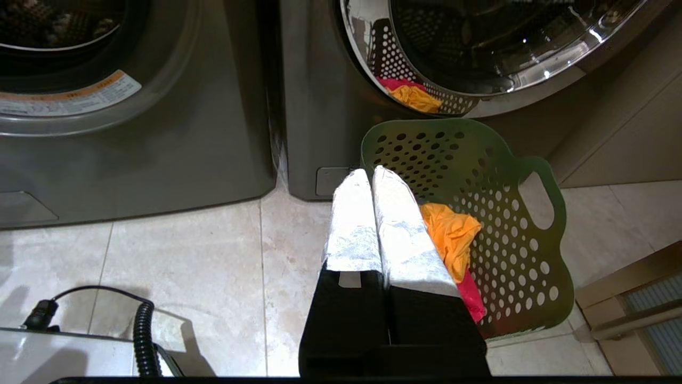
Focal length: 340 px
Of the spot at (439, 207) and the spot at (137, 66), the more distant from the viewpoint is the spot at (439, 207).
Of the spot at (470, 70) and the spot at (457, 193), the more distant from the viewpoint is the spot at (457, 193).
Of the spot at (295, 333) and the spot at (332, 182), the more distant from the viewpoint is the spot at (332, 182).
